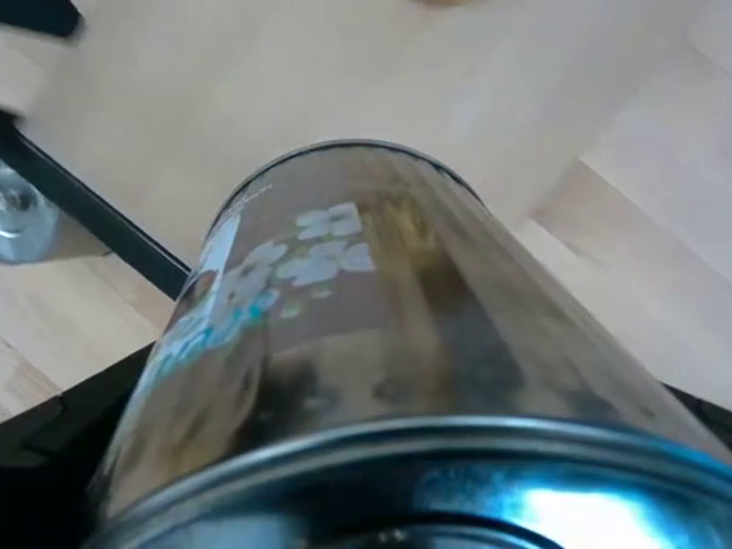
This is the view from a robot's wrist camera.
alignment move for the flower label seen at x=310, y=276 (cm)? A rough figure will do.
1 cm to the left, 3 cm up
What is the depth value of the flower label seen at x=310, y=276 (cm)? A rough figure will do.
7 cm
